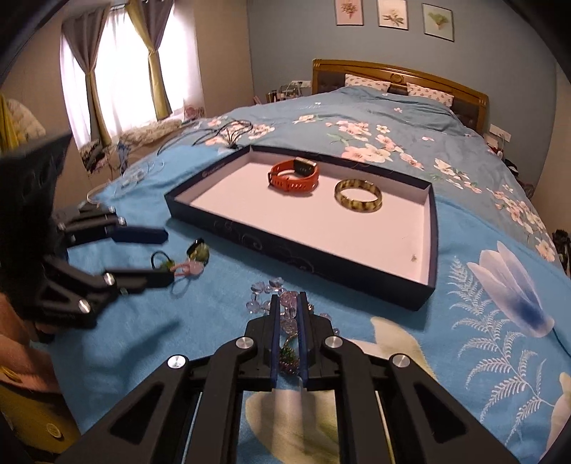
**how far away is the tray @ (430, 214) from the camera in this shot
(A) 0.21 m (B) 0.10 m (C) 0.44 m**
A

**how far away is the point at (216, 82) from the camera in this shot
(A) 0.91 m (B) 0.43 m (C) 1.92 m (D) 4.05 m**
C

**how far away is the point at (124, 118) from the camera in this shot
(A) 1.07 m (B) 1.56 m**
B

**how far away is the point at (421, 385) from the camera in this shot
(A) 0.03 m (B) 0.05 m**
B

